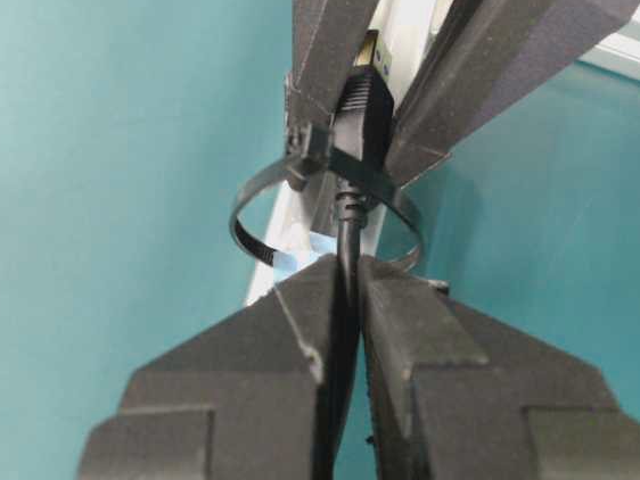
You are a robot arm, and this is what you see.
> How far does pixel (55, 444) lie from the point of view of this shot? No need to be exact.
0.19 m from the camera.
> How far does pixel (547, 21) lie from the point of view of this shot? No need to be exact.
0.12 m from the camera.
> How far does pixel (506, 411) lie from the point of view of this shot? No need to be exact.
0.07 m from the camera.
> How far does pixel (621, 47) lie from the point of view of this shot? No need to be exact.
0.26 m from the camera.
